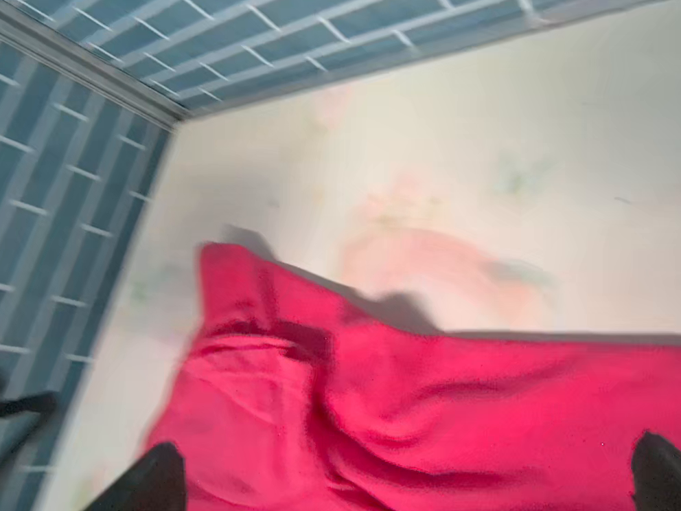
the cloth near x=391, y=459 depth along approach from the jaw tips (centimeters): 13.0
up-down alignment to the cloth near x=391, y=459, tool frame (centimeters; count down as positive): 18.5
